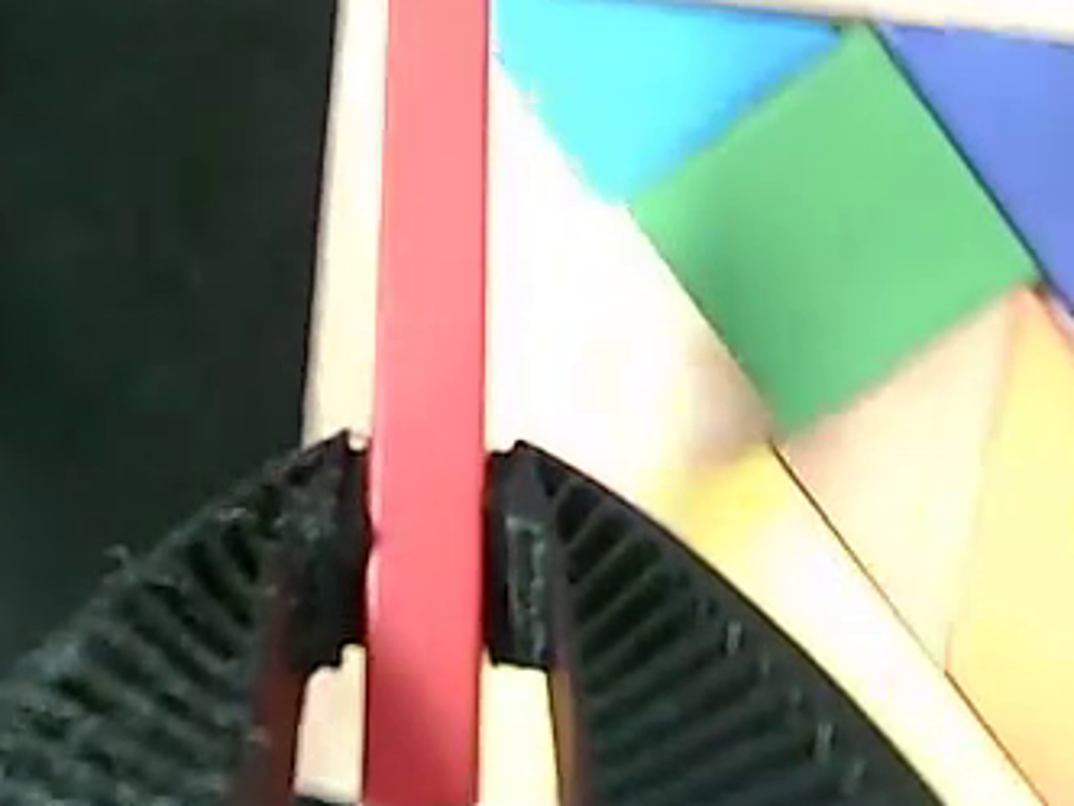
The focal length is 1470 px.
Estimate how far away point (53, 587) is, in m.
0.217
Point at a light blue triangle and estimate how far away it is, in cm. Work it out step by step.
Pixel: (635, 82)
Edges: (647, 186), (667, 3)
Apparent size = √((667 - 647)² + (186 - 3)²) = 184 px
True size ≈ 2.3 cm
Distance = focal length · true size / apparent size = 1470 · 2.3 / 184 = 18.4 cm
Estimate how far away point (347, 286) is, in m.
0.200
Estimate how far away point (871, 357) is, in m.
0.187
